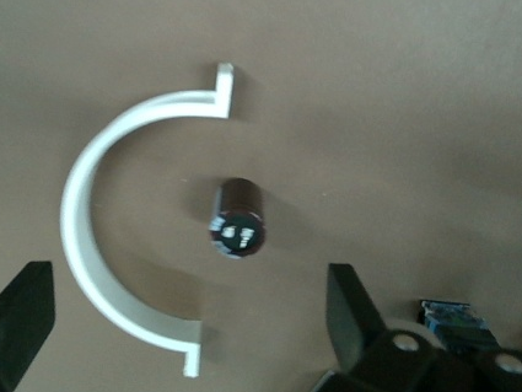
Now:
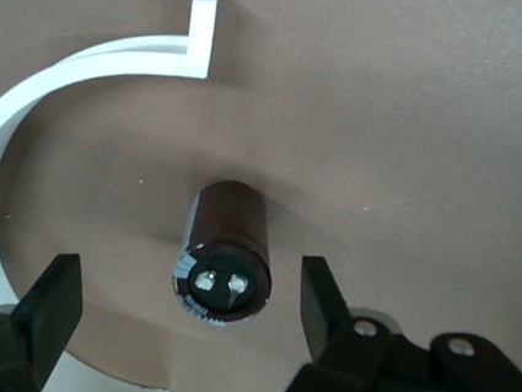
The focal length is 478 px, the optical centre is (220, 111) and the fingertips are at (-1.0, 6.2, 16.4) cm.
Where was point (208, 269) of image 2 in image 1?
[230, 225]
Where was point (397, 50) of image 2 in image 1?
[338, 98]
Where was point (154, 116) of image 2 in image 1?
[192, 140]
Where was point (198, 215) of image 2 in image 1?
[222, 197]
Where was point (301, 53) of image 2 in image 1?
[282, 101]
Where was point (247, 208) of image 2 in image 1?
[251, 193]
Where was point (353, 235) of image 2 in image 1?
[316, 211]
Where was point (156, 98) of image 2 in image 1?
[194, 129]
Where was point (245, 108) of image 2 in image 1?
[248, 134]
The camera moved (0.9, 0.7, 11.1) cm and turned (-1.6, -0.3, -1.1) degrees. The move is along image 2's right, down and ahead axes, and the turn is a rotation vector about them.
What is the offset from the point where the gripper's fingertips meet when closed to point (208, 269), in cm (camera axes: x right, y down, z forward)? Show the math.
Same point in image 1: (230, 225)
Lens distortion: small
Without the rotation = (230, 225) rotated by (1.6, 0.3, 1.1) degrees = (230, 211)
Shift in y = 211 − 269 = -58 px
Pixels from centre = 211 − 111 = 100 px
Depth = (focal length × move down − pixels from centre × move ahead) / shift = (478 × 0.7 − 100 × 11.1) / (-58) = (334.6 − 1110) / (-58) = -775.4 / (-58) = 13.4 cm
Right of the camera = (x − centre x) × depth / focal length = (208 − 220) × 13.4 / 478 = -0.3 cm
Down from the camera = (y − centre y) × depth / focal length = (269 − 111) × 13.4 / 478 = 4.4 cm
From the fingertips = (right, down, depth) − fingertips = (-0.3, 4.4, 13.4) − (-1.0, 6.2, 16.4) = (0.7, -1.8, -3.0) cm
Between the fingers? no
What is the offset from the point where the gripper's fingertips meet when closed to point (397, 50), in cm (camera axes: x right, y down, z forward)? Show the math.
Same point in image 1: (338, 98)
Lens distortion: small
Without the rotation = (338, 98) rotated by (1.6, 0.3, 1.1) degrees = (341, 87)
Shift in x = 341 − 397 = -56 px
Pixels from centre = 341 − 220 = 121 px
Depth = (focal length × move right − pixels from centre × move ahead) / shift = (478 × 0.9 − 121 × 11.1) / (-56) = (430.2 − 1343.1) / (-56) = -912.9 / (-56) = 16.3 cm
Right of the camera = (x − centre x) × depth / focal length = (397 − 220) × 16.3 / 478 = 6.0 cm
Down from the camera = (y − centre y) × depth / focal length = (50 − 111) × 16.3 / 478 = -2.1 cm
From the fingertips = (right, down, depth) − fingertips = (6.0, -2.1, 16.3) − (-1.0, 6.2, 16.4) = (7.0, -8.3, -0.1) cm
Between the fingers? no
